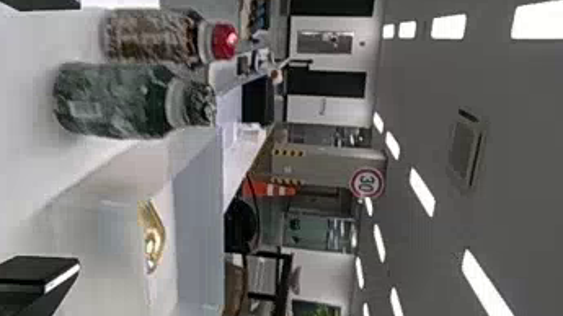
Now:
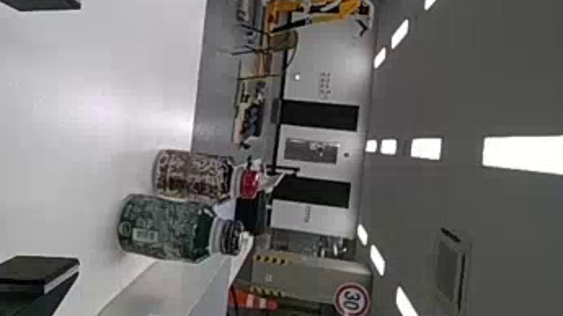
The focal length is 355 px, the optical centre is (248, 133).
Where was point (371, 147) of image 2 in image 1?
[388, 32]
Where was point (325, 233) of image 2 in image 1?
[341, 124]
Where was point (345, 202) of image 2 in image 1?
[361, 93]
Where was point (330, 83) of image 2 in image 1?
out of view
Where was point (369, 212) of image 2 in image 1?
[385, 100]
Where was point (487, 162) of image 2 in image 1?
[516, 34]
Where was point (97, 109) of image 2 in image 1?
out of view
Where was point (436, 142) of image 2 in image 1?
[460, 19]
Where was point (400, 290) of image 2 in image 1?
[414, 171]
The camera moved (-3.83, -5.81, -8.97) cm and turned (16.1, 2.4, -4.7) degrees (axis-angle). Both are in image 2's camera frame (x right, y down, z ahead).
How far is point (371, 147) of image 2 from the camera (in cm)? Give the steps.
In image 1: (388, 32)
Lens distortion: small
With the camera's turn undone = (388, 32) rotated by (-16.1, -2.4, 4.7) degrees = (370, 145)
Disparity in y = 145 - 147 = -2 px, too small to triangulate
Estimated depth ≈ 831.7 cm
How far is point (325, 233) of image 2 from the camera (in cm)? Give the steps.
In image 1: (341, 124)
Lens distortion: small
With the camera's turn undone = (341, 124) rotated by (-16.1, -2.4, 4.7) degrees = (324, 233)
Disparity in x = 324 - 325 = -1 px, too small to triangulate
Estimated depth ≈ 897.3 cm
